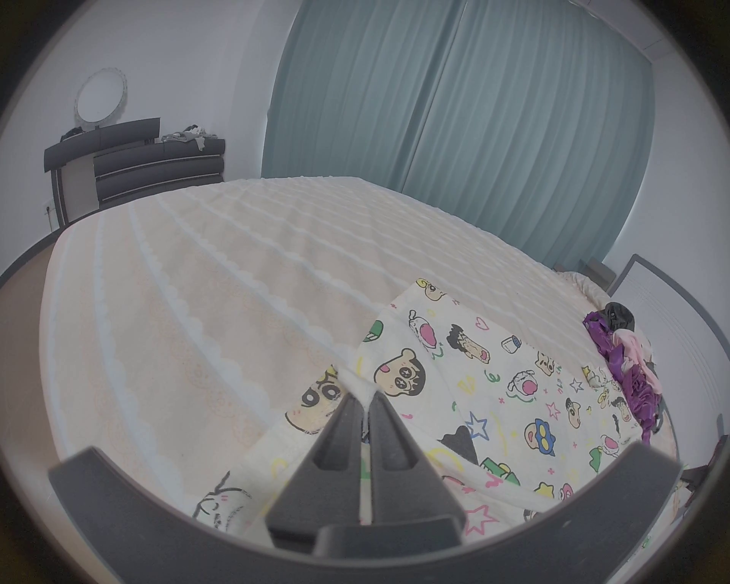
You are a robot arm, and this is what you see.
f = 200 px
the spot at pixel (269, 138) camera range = 158.1 cm
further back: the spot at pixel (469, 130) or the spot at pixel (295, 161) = the spot at pixel (295, 161)
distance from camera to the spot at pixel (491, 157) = 102.2 cm
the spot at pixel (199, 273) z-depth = 18.6 cm
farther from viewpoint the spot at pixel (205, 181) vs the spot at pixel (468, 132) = the spot at pixel (205, 181)
